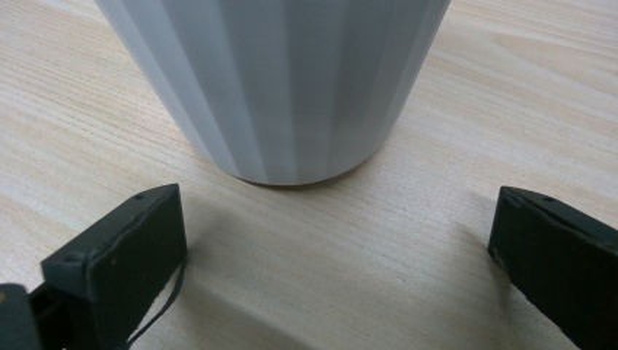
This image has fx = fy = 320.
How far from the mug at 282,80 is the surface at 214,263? 6.5 cm.
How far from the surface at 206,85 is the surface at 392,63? 4.0 cm.
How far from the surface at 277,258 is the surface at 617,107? 14.6 cm.
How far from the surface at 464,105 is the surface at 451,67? 2.0 cm.
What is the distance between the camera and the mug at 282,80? 6.1 cm.
